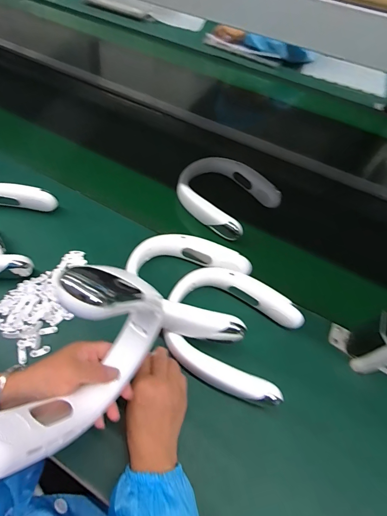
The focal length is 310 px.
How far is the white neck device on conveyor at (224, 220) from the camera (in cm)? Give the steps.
Edge pixels: (177, 179), (243, 233)
Real size ~ 20.2 cm
Size in pixels = sqrt((243 - 177)**2 + (233 - 179)**2) = 85 px
Distance from the camera = focal length * real size / size in pixels = 310 * 20.2 / 85 = 73.7 cm
